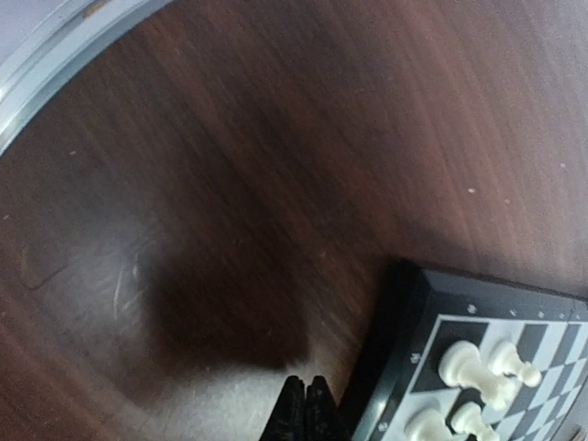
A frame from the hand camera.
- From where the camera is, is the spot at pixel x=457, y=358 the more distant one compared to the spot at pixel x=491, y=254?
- no
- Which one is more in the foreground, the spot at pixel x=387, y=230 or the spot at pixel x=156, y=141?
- the spot at pixel x=156, y=141
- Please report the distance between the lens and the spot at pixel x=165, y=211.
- roughly 8.1 centimetres
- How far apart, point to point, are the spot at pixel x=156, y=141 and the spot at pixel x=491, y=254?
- roughly 13.7 centimetres
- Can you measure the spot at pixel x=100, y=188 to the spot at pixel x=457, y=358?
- roughly 12.8 centimetres
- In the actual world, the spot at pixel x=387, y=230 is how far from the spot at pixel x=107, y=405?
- roughly 11.8 centimetres
